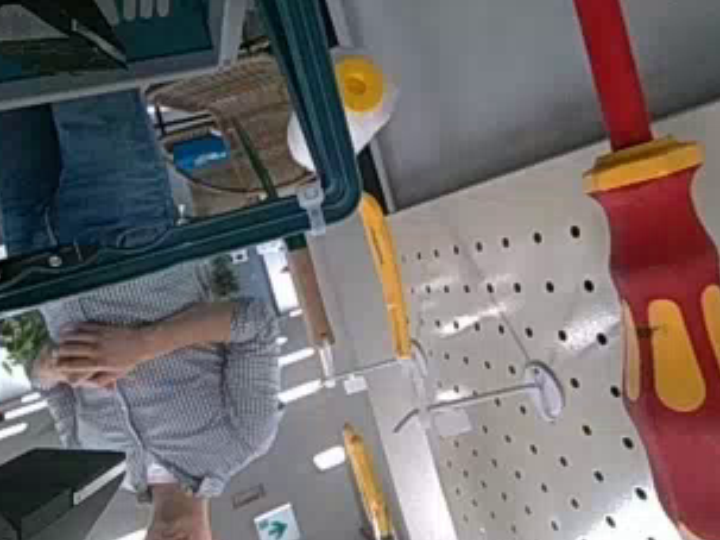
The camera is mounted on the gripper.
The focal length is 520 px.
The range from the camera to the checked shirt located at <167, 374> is 904 millimeters.
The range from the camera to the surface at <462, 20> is 342 millimeters.
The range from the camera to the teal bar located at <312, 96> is 164 millimeters.
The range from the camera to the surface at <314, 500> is 3351 millimeters.
